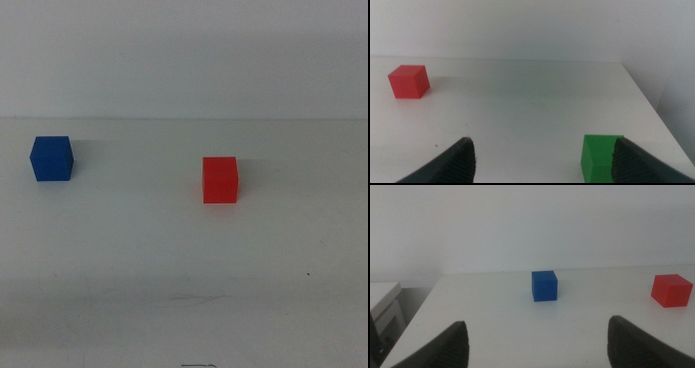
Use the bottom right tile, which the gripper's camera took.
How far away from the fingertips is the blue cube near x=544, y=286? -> 14.6 inches
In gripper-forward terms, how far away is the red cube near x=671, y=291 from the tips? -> 12.1 inches
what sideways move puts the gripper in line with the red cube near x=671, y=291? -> Right 10.6 inches
